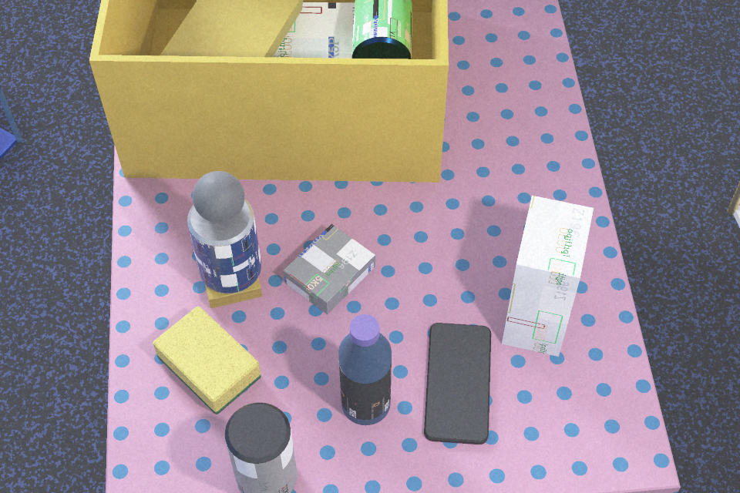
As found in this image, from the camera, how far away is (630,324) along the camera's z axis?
139.1cm

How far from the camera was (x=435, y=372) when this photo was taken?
1.349 metres

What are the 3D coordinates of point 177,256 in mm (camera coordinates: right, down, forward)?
(-234, 13, 1445)

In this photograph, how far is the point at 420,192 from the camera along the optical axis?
4.908 ft

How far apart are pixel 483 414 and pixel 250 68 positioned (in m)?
0.465

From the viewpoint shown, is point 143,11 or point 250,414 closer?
point 250,414

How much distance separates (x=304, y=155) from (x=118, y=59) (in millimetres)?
262

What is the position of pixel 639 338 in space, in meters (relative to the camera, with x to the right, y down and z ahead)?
(0.313, 0.107, 1.381)

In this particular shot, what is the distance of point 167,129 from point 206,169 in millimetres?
87

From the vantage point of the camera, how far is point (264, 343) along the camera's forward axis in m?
1.380

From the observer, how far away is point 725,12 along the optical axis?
2.890 metres

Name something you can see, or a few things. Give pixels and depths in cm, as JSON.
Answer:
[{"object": "phone", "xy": [458, 384], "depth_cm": 134.1}]

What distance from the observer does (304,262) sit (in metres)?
1.406

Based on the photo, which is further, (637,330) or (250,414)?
(637,330)

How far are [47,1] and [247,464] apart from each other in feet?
6.690

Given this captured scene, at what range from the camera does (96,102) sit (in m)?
2.746

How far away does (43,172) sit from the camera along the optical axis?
2638 millimetres

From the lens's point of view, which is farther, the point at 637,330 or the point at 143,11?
the point at 143,11
